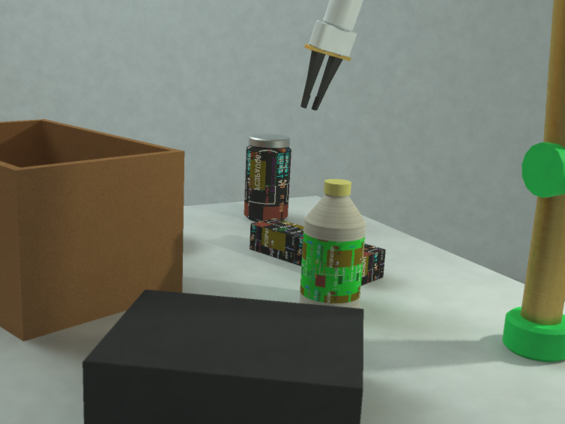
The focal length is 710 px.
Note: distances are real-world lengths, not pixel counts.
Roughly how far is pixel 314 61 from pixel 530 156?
0.489 metres

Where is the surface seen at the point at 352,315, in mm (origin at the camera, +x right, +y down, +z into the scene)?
(62, 91, 631)

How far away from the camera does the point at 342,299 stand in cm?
79.5

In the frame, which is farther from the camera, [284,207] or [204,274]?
[284,207]

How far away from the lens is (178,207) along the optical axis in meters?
0.810

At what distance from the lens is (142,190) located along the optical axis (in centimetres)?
76.7

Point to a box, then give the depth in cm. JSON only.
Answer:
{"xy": [225, 371], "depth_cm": 51.6}

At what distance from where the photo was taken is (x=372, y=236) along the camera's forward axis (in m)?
1.121

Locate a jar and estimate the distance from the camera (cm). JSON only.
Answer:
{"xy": [267, 177], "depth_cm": 114.2}

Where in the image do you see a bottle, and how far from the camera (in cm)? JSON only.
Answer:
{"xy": [333, 249], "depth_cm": 77.9}

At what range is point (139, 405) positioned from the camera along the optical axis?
0.524 meters

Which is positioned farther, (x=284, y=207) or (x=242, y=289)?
(x=284, y=207)

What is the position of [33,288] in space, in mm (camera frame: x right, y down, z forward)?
(-242, 75, 693)

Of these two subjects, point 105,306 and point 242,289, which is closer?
point 105,306

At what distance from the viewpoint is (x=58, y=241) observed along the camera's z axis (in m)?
0.703

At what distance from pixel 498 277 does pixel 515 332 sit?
0.247 metres

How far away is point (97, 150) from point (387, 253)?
43.0cm

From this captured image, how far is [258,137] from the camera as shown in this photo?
1148 millimetres

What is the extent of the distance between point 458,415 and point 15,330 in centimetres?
42.8

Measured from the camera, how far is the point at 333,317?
62.4 centimetres
